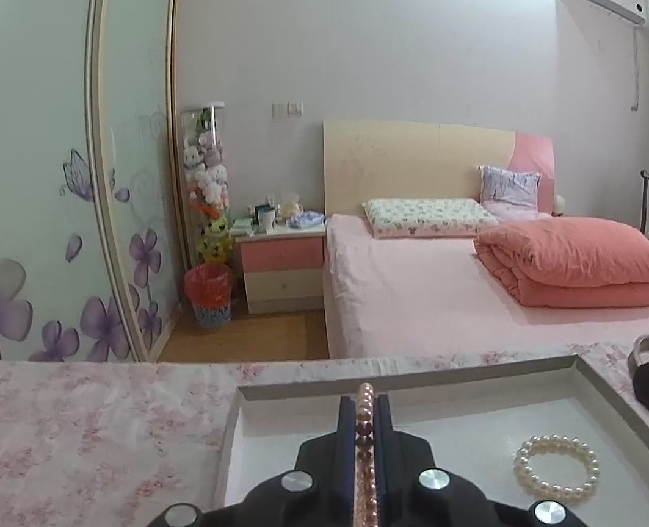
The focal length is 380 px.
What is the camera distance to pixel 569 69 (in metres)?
1.93

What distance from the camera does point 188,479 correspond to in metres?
0.23

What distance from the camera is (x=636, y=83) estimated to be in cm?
191.4

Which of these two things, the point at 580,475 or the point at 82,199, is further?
the point at 82,199

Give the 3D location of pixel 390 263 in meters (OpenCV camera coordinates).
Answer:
(0.263, -0.001, 1.492)

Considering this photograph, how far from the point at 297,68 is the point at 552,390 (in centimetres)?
212.3

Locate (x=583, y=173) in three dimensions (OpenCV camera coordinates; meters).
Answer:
(1.815, -0.720, 2.170)

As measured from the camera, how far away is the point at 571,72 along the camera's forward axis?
1935 mm

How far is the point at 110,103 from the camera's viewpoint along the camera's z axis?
1.29 meters

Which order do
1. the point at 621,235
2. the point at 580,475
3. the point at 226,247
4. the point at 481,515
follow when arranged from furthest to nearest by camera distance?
the point at 226,247
the point at 621,235
the point at 580,475
the point at 481,515

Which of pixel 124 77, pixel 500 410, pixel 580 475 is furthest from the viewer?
pixel 124 77

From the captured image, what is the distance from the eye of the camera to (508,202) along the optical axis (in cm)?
201.3

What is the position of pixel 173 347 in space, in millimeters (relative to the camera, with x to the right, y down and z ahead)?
(-784, 408, 1780)

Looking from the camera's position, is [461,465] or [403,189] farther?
[403,189]

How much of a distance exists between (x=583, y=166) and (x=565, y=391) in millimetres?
2589

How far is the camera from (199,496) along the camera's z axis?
0.22m

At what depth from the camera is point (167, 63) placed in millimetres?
1839

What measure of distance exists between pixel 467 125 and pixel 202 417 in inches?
89.01

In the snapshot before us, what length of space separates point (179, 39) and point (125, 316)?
162.1cm

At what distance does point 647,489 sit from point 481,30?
2.48 m

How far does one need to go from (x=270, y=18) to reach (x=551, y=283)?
2.01 m

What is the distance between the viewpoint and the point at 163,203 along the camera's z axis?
194.1 centimetres
